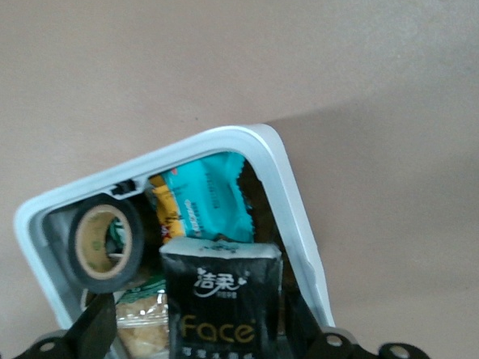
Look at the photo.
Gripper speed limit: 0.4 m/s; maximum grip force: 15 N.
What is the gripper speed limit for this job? 0.4 m/s
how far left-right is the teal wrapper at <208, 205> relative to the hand It comes to 0.4 cm to the right.
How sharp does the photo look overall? Slightly soft and grainy
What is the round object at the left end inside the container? It is a roll of black tape.
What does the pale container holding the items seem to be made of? It seems to be made of plastic.
